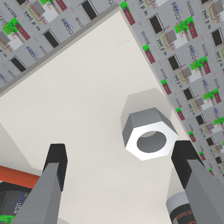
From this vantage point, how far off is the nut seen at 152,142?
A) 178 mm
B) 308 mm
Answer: A
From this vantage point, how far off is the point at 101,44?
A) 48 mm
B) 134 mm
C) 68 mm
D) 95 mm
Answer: B
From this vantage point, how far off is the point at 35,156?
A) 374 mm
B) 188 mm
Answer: B
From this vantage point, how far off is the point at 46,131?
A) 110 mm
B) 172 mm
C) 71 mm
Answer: B
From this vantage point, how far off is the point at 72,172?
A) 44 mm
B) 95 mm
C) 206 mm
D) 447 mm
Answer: C
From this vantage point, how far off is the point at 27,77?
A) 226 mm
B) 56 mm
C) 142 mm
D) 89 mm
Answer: C
